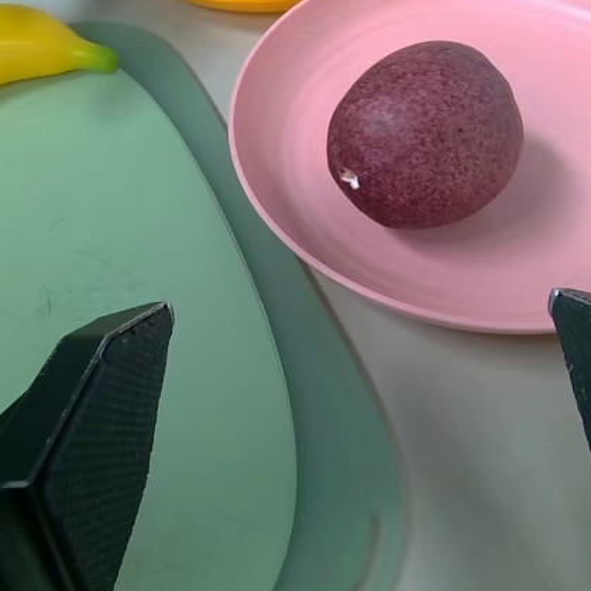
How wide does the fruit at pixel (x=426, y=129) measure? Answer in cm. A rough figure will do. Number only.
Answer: 6
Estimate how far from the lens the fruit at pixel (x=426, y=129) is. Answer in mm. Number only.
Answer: 164
